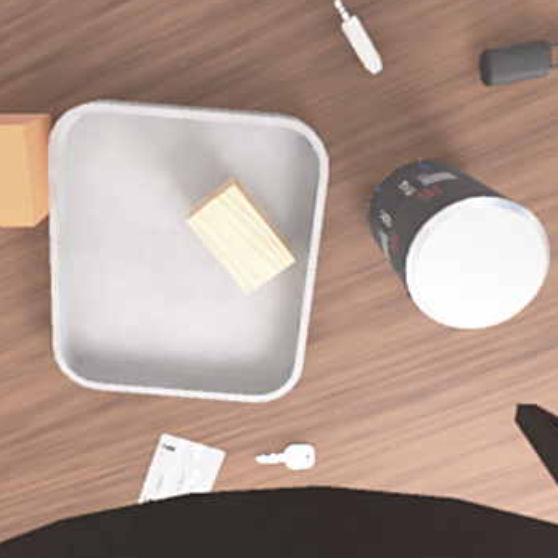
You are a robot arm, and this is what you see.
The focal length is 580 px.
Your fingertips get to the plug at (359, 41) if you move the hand 7 centimeters right, 9 centimeters up and 28 centimeters forward.
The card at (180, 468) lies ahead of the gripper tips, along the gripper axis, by 31 centimeters.
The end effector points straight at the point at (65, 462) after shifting 14 centimeters left and 24 centimeters down.
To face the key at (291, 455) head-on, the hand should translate 4 centimeters right and 23 centimeters down.
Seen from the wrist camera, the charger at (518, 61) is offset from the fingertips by 17 centimeters right.
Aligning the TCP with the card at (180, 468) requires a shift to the left.
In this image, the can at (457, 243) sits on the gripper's right.
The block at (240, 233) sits 27 centimeters from the gripper's fingertips.
